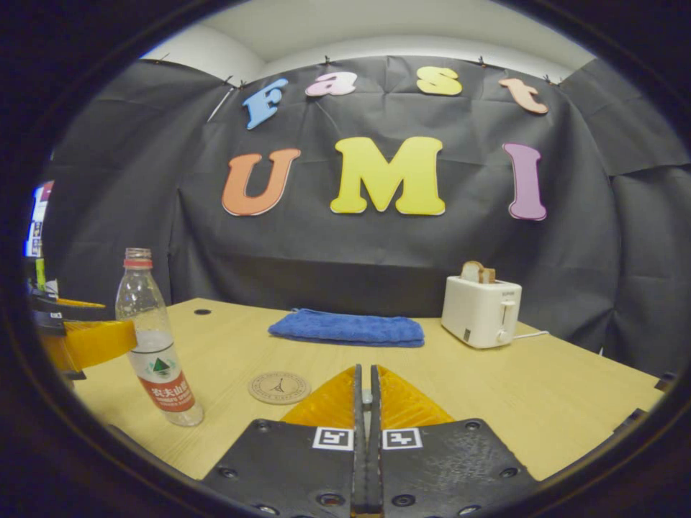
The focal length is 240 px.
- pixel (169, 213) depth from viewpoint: 31.5 inches
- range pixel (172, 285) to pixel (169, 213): 14.2 inches
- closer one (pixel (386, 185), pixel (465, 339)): Pixel (465, 339)
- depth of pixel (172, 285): 33.5 inches
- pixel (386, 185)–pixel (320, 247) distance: 12.9 inches
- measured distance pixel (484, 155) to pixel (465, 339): 27.9 inches
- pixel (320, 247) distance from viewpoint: 31.6 inches
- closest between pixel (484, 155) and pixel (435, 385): Pixel (435, 385)
